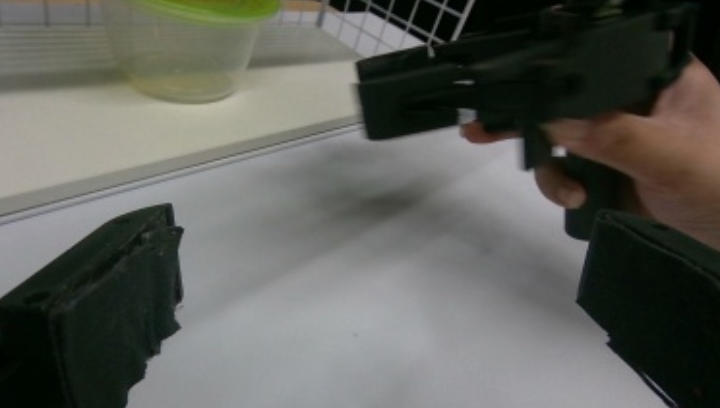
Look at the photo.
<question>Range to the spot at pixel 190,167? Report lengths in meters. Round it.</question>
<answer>0.23 m</answer>
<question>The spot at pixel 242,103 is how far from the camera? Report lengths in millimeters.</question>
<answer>279 mm</answer>
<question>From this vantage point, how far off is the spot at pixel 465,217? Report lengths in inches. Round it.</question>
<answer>11 in</answer>
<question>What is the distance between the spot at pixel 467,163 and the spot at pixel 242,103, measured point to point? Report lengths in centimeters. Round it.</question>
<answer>19 cm</answer>
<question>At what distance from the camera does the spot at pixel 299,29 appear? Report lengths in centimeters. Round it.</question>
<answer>43 cm</answer>
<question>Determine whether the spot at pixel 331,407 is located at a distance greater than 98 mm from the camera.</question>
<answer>Yes</answer>
